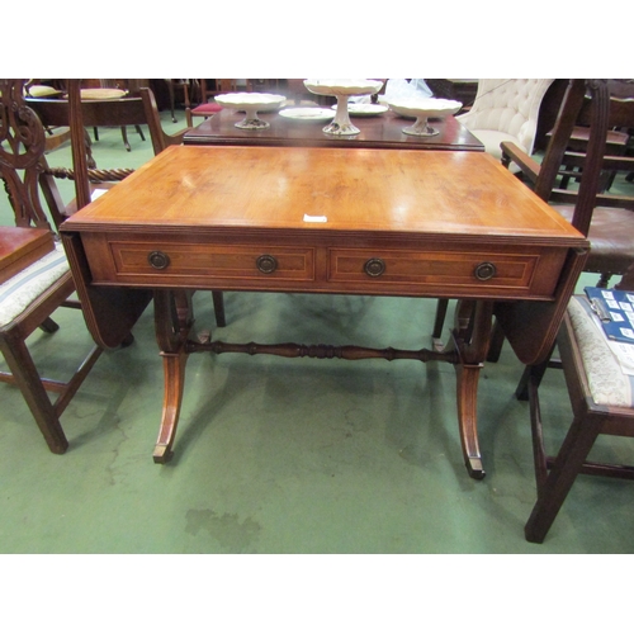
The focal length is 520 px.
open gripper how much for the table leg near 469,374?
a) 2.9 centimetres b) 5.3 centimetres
b
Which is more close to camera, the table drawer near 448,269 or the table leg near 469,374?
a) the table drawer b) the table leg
a
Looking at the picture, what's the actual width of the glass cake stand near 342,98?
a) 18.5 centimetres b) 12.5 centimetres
a
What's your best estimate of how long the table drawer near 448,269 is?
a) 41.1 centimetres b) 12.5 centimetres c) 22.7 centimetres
a
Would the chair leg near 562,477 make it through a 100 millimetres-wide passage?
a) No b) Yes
b
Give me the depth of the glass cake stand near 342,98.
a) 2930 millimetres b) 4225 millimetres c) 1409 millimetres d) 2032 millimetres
c
